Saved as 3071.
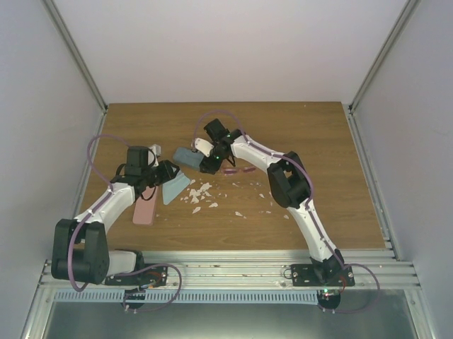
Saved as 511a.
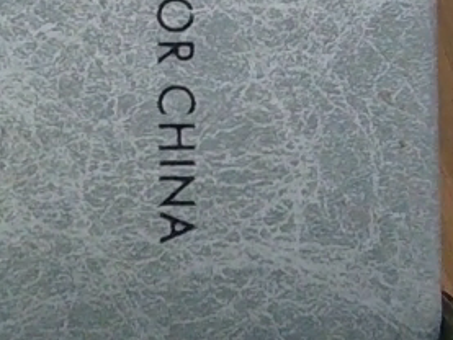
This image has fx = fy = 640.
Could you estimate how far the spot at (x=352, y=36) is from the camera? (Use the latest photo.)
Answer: 8 cm.
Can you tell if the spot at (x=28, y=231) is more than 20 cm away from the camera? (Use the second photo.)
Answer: No.
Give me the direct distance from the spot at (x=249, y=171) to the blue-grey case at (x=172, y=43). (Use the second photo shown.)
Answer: 2 cm.
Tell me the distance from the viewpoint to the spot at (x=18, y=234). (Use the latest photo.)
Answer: 7 cm.
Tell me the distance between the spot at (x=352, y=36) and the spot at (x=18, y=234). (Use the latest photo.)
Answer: 5 cm.
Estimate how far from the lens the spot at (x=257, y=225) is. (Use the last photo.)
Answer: 8 cm.
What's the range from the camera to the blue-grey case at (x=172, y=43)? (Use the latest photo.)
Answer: 7 cm.
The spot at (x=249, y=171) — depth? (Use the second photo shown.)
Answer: 8 cm.
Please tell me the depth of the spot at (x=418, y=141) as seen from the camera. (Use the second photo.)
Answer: 8 cm.
